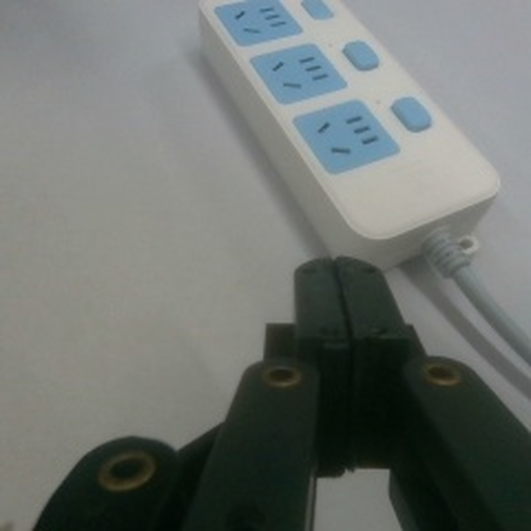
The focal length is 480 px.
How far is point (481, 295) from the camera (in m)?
0.18
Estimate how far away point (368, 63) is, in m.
0.22
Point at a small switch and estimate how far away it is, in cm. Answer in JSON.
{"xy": [408, 107], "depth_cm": 20.5}
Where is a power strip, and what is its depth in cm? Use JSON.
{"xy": [388, 175], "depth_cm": 18.8}
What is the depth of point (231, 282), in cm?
19.2
